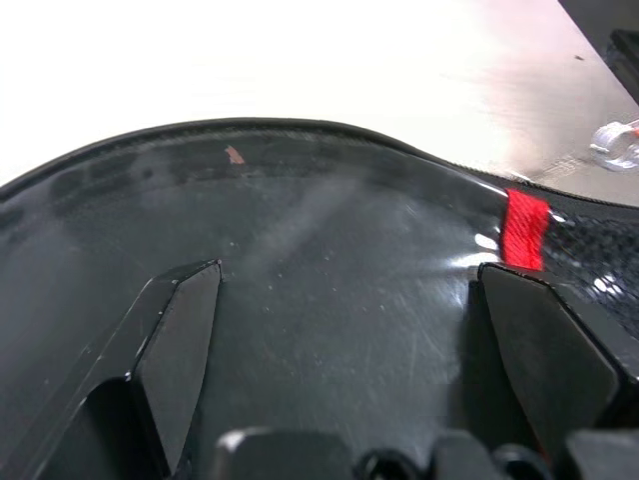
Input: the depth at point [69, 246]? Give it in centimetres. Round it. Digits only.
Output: 11
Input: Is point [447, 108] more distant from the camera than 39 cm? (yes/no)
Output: No.
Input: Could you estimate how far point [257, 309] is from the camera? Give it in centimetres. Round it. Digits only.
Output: 10
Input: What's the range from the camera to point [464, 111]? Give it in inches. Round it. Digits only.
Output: 6
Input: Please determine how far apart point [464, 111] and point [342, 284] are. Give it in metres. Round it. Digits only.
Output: 0.10
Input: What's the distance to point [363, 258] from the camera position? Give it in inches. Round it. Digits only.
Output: 4
